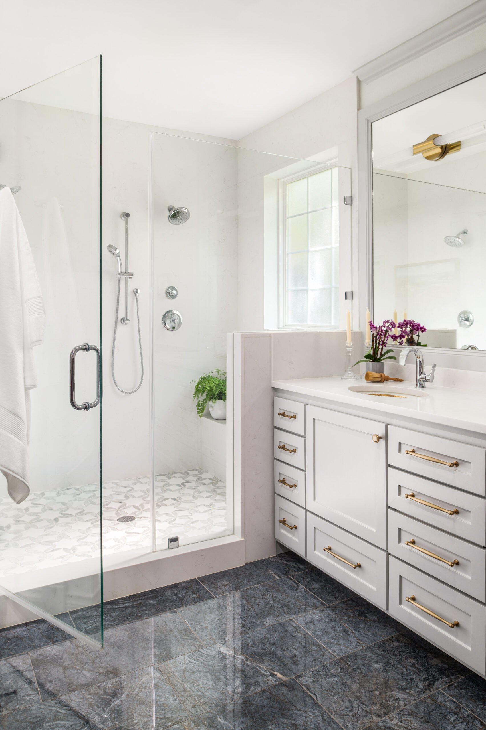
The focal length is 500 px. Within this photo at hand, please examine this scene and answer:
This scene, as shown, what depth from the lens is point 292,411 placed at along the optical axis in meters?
2.27

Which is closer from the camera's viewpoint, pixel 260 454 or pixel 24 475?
pixel 24 475

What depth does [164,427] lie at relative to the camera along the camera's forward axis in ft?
7.34

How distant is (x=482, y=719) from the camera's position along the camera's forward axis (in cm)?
140

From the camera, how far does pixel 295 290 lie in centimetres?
258

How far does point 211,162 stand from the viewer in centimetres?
224

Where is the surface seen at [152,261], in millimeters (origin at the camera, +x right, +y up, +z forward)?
(-387, 446, 2139)

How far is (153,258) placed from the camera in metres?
2.14

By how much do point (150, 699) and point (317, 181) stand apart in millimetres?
2365

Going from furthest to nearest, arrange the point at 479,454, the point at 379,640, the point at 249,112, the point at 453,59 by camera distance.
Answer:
1. the point at 249,112
2. the point at 453,59
3. the point at 379,640
4. the point at 479,454

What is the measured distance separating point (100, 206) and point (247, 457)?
1354mm

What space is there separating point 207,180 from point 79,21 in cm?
88

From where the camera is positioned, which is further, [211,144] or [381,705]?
[211,144]

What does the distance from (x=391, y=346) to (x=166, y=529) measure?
1.44 meters

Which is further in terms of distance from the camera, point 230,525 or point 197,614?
point 230,525

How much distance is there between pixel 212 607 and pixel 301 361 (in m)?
1.17

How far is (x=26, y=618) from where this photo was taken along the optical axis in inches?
74.6

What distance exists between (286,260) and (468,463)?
144 centimetres

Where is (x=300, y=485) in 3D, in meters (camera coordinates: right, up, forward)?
(0.26, -0.55, 2.25)

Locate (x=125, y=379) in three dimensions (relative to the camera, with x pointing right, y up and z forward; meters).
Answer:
(-0.63, -0.08, 2.67)

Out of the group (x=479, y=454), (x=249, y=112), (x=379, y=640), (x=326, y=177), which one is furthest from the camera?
(x=249, y=112)

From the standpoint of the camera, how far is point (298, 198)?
99.3 inches

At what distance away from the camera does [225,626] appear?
6.09 ft
